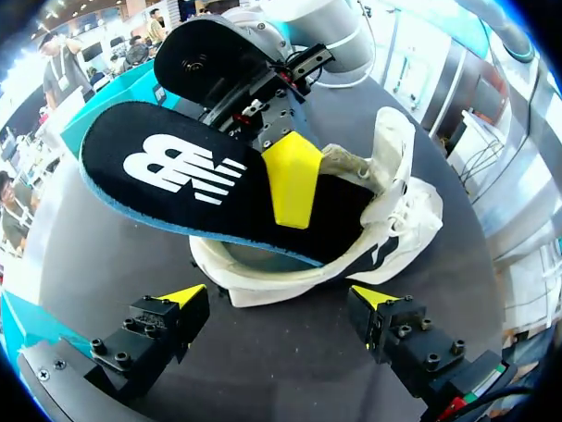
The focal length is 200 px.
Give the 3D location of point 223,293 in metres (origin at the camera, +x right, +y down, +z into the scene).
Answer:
(-0.062, 0.089, 0.192)

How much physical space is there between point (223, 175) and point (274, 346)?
175 mm

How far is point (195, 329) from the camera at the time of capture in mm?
83

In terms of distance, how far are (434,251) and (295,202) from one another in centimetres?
25.1

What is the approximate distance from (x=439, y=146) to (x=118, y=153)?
2286 millimetres

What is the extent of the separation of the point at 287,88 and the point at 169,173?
0.088m

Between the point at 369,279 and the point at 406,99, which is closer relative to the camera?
the point at 369,279

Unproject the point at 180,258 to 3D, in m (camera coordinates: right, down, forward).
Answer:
(-0.123, 0.058, 0.212)

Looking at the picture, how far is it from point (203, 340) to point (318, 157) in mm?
204

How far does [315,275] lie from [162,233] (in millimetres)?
212

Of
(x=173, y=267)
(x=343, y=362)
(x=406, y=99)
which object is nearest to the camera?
(x=343, y=362)

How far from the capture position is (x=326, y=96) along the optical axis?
0.422m

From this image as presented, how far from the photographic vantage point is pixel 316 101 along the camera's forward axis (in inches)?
15.94

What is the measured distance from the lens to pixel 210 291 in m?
0.193

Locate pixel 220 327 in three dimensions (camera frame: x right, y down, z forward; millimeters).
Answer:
(-63, 121, 173)

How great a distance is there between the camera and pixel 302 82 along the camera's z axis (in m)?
0.114

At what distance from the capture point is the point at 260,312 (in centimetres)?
18.3

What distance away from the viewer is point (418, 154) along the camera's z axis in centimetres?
31.6

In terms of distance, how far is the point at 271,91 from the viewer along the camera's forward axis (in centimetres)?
10.6

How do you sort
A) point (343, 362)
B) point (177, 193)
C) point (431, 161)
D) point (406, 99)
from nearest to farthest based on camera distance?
1. point (177, 193)
2. point (343, 362)
3. point (431, 161)
4. point (406, 99)

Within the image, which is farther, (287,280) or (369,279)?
(369,279)

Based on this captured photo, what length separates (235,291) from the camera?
0.172 m

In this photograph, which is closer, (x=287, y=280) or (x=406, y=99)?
(x=287, y=280)
